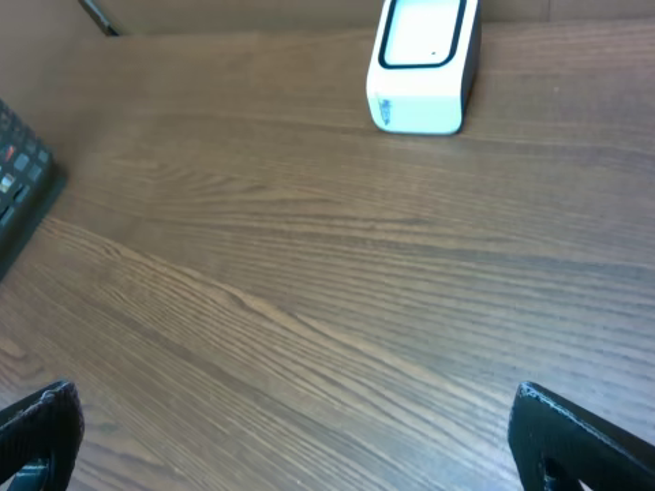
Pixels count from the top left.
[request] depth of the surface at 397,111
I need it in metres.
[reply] 0.435 metres.
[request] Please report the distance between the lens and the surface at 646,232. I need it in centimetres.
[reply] Roughly 33.6 centimetres.
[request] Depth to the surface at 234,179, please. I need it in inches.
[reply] Depth: 20.3 inches.
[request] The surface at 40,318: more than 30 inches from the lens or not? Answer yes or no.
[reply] no
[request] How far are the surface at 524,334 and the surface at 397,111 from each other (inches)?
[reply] Best guess: 9.2 inches.
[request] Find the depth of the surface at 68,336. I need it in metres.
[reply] Depth: 0.483 metres.
